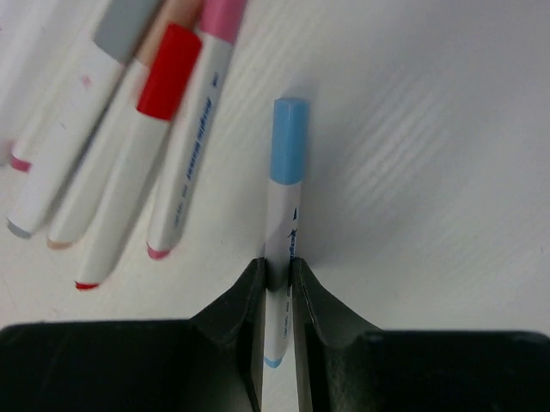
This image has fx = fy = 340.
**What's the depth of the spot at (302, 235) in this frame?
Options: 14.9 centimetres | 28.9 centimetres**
14.9 centimetres

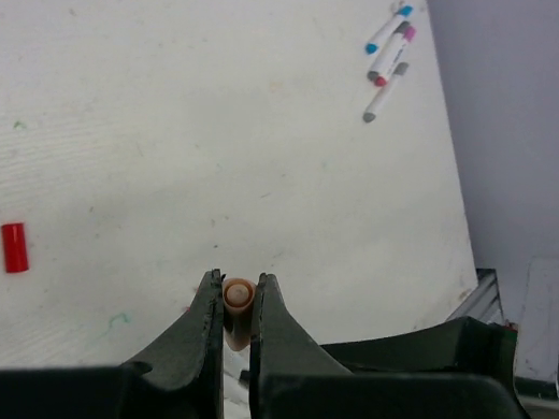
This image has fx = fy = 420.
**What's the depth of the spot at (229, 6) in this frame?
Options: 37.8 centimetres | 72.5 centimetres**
37.8 centimetres

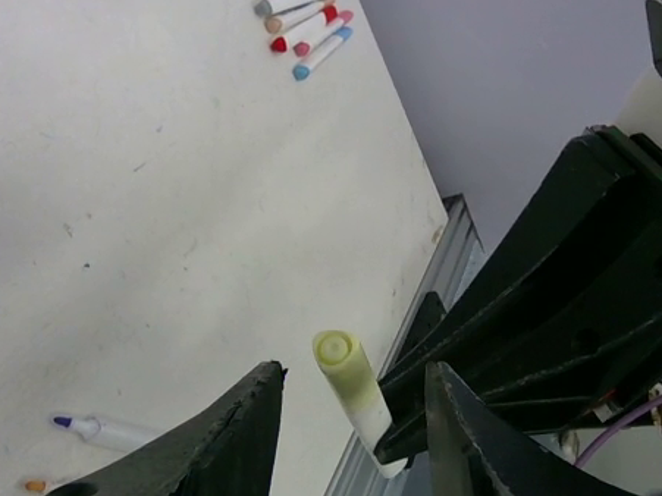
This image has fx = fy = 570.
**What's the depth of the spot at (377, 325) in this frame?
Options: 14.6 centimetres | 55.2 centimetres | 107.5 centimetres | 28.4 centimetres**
55.2 centimetres

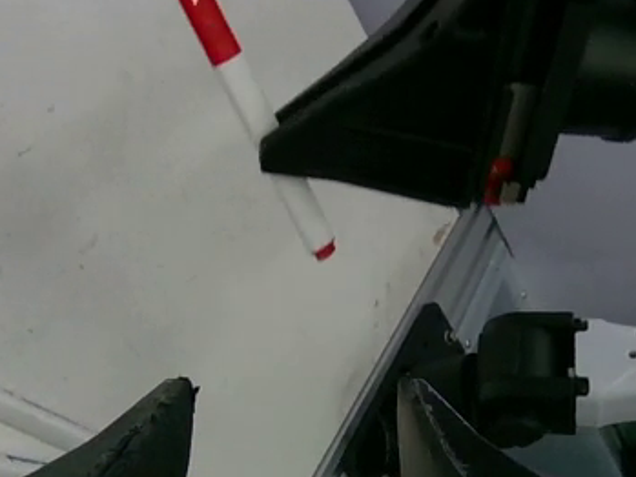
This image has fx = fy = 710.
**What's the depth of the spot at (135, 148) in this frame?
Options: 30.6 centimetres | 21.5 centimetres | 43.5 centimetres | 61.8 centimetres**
43.5 centimetres

